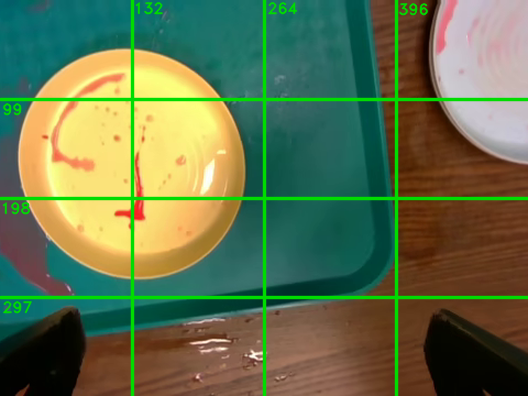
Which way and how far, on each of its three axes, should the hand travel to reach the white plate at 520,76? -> 21.1cm right / 4.2cm up / 22.4cm forward
